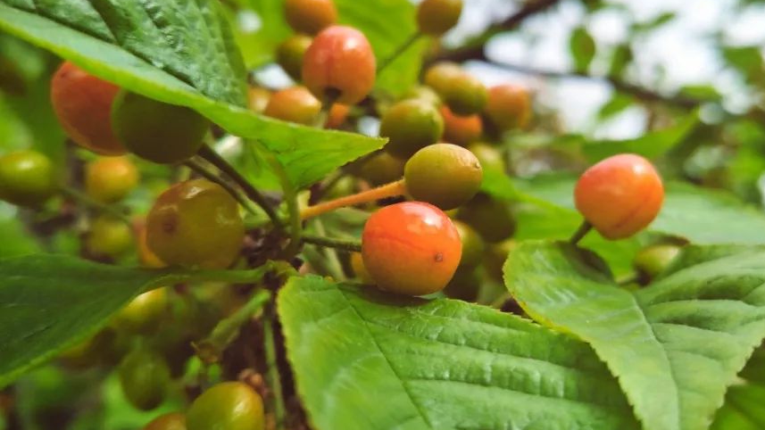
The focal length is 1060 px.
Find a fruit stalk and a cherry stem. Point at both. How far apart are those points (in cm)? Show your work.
Fruit stalk: pixel (354, 199), depth ≈ 15.3 cm
Cherry stem: pixel (273, 372), depth ≈ 15.7 cm
Gap in the image plane ≈ 2.9 cm
Depth gap = 15.7 − 15.3 = 0.4 cm
Distance = √(gap in the image plane² + depth gap²) = √(2.9² + 0.4²) = 2.9 cm
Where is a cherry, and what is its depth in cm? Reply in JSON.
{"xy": [411, 248], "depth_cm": 14.1}
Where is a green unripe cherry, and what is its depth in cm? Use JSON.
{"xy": [195, 226], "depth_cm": 14.6}
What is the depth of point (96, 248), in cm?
21.6
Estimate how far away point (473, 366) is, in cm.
13.5
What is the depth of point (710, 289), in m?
0.152
